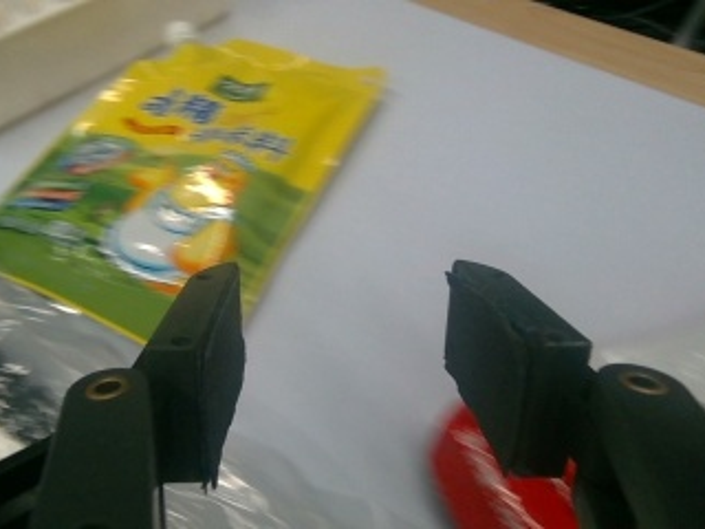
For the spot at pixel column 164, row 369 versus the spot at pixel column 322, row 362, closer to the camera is the spot at pixel column 164, row 369.
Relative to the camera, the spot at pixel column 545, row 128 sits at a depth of two hundred seventy-one millimetres.
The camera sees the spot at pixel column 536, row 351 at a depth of seventy-two millimetres.
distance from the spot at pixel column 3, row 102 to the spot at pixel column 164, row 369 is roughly two hundred eighty-one millimetres
